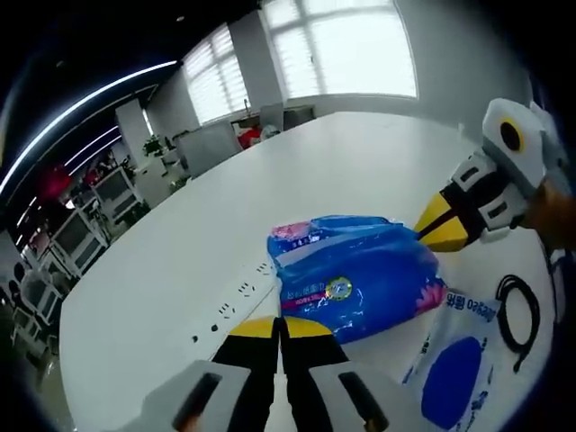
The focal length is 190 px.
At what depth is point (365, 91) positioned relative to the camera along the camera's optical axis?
60.78 inches

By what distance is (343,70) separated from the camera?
1503mm

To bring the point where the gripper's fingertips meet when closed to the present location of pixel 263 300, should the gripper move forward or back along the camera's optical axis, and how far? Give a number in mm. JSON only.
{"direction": "forward", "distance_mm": 113}

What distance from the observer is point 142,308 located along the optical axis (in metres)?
0.256

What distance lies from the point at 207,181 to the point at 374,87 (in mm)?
2011

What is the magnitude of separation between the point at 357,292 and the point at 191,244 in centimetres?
35.9

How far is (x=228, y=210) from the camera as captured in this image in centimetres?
44.1

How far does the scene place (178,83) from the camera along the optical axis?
288.7 cm

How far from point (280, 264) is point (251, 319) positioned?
144mm

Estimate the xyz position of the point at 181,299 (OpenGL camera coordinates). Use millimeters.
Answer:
(-166, -114, -261)

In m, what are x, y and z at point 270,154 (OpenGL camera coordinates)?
(-0.055, 0.302, -0.730)

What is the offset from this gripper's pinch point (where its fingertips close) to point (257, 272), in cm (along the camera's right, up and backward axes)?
(-3.6, -1.4, -15.3)

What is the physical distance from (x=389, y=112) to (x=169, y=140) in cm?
308.3

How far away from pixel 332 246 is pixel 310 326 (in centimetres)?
5.0

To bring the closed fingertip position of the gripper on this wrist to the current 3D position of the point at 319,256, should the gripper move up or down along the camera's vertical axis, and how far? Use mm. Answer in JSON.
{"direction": "up", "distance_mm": 34}

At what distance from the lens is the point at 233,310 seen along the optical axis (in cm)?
23.3

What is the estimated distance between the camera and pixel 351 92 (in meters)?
1.651

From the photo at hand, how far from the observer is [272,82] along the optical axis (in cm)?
200.2

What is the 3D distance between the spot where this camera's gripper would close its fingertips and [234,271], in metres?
0.180

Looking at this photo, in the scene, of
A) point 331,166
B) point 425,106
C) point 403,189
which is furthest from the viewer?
point 425,106

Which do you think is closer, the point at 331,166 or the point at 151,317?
the point at 151,317

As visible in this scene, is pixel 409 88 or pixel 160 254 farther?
pixel 409 88

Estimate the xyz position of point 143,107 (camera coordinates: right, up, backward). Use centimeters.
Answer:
(-450.1, 389.1, -389.4)

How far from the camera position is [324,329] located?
85 millimetres

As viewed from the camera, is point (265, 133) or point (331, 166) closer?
point (331, 166)

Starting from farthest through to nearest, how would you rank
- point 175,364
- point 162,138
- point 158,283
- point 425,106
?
point 162,138, point 425,106, point 158,283, point 175,364

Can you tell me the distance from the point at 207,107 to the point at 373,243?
13.560 ft
